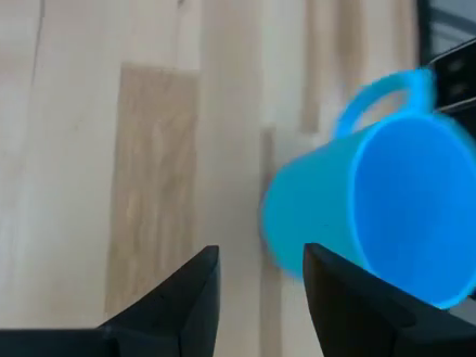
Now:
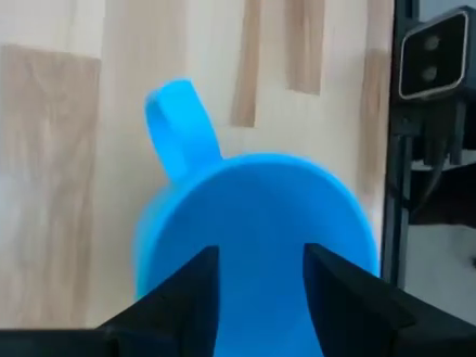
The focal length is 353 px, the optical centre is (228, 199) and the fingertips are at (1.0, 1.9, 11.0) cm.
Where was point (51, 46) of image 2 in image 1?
[161, 64]
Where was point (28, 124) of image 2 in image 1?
[142, 130]
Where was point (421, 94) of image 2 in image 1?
[451, 106]
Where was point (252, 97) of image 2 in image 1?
[315, 110]
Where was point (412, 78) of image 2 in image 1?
[441, 94]
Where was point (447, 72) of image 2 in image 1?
[472, 87]
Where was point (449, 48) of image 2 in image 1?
[470, 69]
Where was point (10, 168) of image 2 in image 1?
[127, 166]
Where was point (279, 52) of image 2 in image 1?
[334, 76]
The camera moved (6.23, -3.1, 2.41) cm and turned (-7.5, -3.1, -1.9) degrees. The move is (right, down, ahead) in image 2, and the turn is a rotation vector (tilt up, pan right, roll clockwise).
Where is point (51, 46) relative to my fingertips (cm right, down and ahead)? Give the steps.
Match in image 1: (161, 64)
Lens distortion: small
With the camera's turn undone = (161, 64) rotated by (7.5, 3.1, 1.9) degrees = (183, 7)
Disparity in x = 183 − 51 = 132 px
Pixels from centre = 183 − 228 = -45 px
Depth = (focal length × move right − pixels from centre × move ahead) / disparity = (353 × 6.23 − (-45) × 2.41) / 132 = (2199.19 − (-108.45)) / 132 = 2307.64 / 132 = 17.5 cm
Right of the camera ≈ -8.9 cm
Down from the camera ≈ -7.7 cm
From the fingertips = (right, down, depth) − fingertips = (-8.9, -7.7, 17.5) − (1.0, 1.9, 11.0) = (-9.9, -9.6, 6.5) cm
Between the fingers? no
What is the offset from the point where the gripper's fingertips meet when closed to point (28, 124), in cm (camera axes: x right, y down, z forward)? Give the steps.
Match in image 1: (142, 130)
Lens distortion: small
With the camera's turn undone = (142, 130) rotated by (7.5, 3.1, 1.9) degrees = (162, 79)
Disparity in x = 162 − 28 = 134 px
Pixels from centre = 162 − 228 = -66 px
Depth = (focal length × move right − pixels from centre × move ahead) / disparity = (353 × 6.23 − (-66) × 2.41) / 134 = (2199.19 − (-159.06)) / 134 = 2358.25 / 134 = 17.6 cm
Right of the camera = (x − centre x) × depth / focal length = (28 − 228) × 17.6 / 353 = -10.0 cm
Down from the camera = (y − centre y) × depth / focal length = (124 − 199) × 17.6 / 353 = -3.7 cm
From the fingertips = (right, down, depth) − fingertips = (-10.0, -3.7, 17.6) − (1.0, 1.9, 11.0) = (-11.0, -5.6, 6.6) cm
Between the fingers? no
